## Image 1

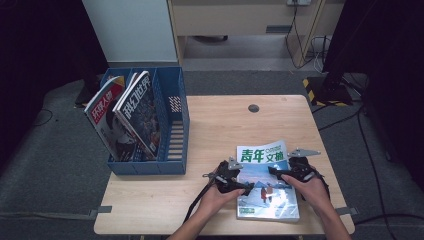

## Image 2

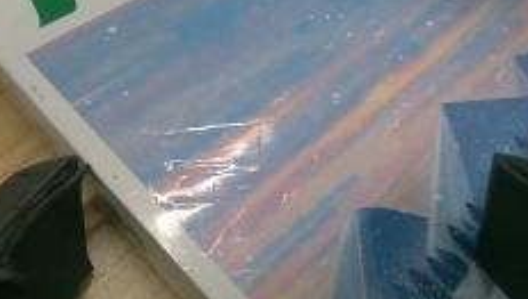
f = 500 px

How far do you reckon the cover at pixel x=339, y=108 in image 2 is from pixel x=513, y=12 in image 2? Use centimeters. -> 6.8 centimetres.
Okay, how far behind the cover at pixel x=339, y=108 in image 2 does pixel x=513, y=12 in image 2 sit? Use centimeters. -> 3.0 centimetres.
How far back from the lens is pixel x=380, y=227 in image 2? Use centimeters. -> 10.3 centimetres.
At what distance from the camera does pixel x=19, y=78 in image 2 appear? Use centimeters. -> 9.7 centimetres.
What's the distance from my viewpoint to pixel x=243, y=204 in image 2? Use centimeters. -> 9.7 centimetres.
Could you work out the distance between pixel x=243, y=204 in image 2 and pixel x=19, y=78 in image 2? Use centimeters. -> 5.2 centimetres.
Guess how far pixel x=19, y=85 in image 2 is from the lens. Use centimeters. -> 9.7 centimetres.
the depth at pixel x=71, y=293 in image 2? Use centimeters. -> 8.3 centimetres.
